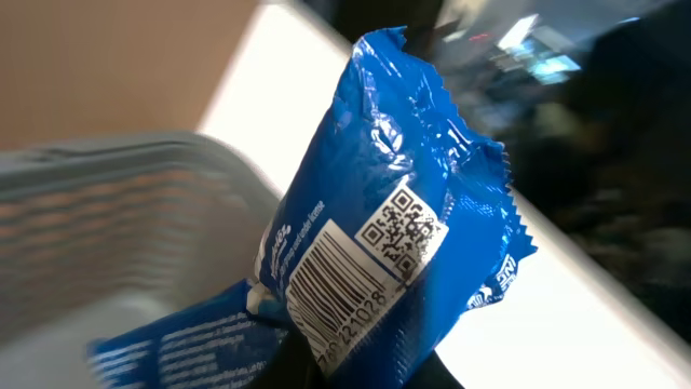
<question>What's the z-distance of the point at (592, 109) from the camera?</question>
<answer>Roughly 1359 mm.</answer>
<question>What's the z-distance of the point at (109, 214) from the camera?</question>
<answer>Roughly 369 mm.</answer>
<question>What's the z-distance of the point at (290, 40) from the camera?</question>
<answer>Roughly 587 mm.</answer>
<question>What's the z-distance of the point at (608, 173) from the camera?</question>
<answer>Roughly 1389 mm.</answer>
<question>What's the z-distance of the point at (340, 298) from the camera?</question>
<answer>Roughly 65 mm.</answer>
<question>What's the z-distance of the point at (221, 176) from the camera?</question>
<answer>Roughly 389 mm.</answer>
